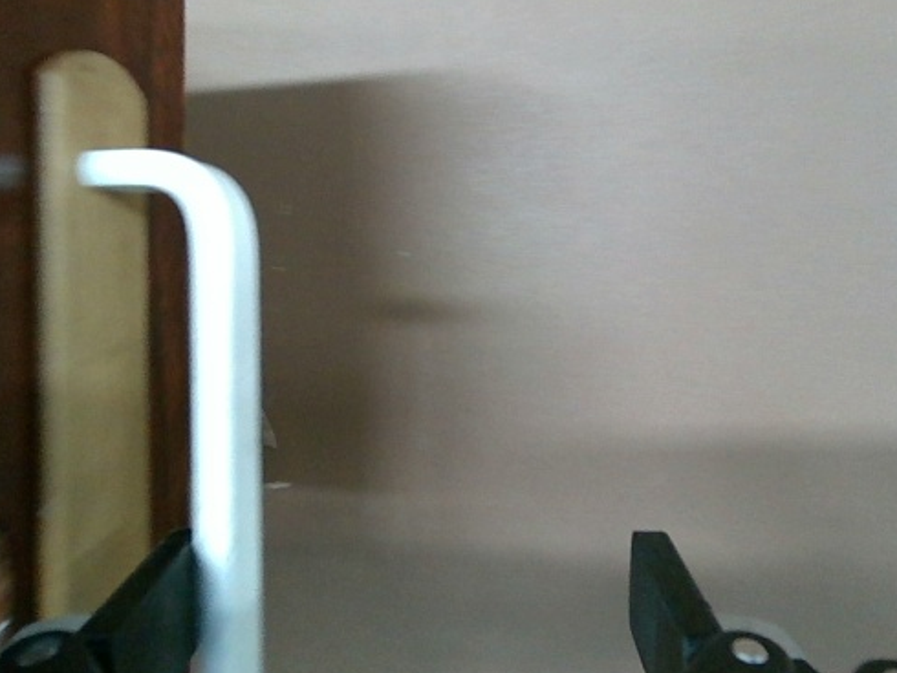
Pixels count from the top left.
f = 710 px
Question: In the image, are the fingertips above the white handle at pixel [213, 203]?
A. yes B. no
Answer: B

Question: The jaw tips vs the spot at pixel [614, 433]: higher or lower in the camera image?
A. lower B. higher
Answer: A

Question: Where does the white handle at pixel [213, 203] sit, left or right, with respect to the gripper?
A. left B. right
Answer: A

